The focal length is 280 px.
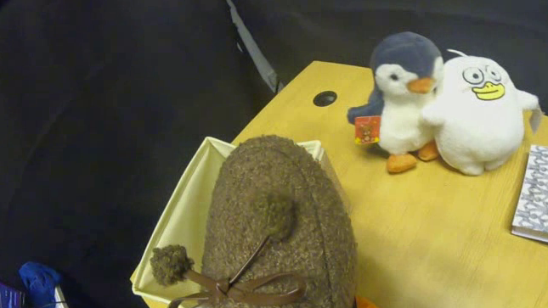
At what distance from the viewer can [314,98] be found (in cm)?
65.4

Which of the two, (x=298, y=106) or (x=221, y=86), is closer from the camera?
(x=298, y=106)

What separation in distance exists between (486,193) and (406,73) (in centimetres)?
24.3

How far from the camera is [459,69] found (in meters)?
0.299

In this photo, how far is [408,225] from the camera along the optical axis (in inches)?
14.23

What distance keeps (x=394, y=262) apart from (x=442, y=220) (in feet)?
0.336

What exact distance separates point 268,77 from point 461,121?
3.084 feet

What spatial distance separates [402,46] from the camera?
11.44 inches

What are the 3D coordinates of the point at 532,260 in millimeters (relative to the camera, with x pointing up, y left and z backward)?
(-159, -345, -229)

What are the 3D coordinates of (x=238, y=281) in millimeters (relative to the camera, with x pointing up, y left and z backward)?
(-63, 19, -111)

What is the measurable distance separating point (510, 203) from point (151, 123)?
98.0 centimetres

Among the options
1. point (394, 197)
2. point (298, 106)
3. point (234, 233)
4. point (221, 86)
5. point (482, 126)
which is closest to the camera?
point (234, 233)

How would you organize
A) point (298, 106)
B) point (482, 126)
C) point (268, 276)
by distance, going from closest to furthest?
point (268, 276)
point (482, 126)
point (298, 106)

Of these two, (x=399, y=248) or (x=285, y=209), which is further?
(x=399, y=248)

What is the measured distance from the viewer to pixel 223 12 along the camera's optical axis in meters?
0.865

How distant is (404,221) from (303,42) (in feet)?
2.252

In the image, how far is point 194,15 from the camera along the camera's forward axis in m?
0.806

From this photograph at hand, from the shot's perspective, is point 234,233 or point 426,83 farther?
point 426,83

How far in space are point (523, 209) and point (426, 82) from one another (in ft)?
0.782

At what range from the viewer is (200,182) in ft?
1.342

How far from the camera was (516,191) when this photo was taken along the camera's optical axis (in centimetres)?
30.0

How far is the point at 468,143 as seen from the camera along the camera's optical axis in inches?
12.02

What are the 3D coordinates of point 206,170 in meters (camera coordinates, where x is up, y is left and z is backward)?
(-0.025, 0.104, -0.416)
